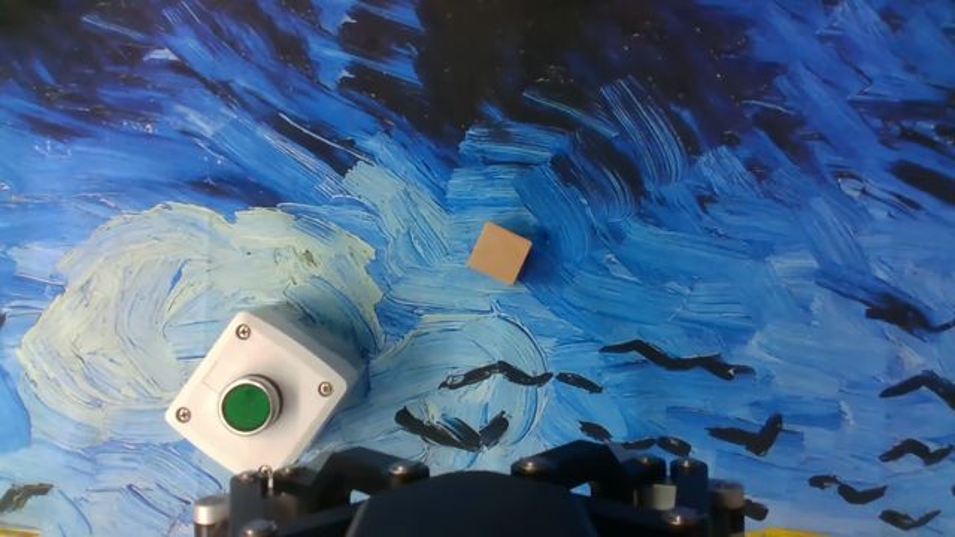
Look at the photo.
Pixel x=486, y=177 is 0.0 cm above the table.
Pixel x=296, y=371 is 7.3 cm above the table.
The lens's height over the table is 42.5 cm.
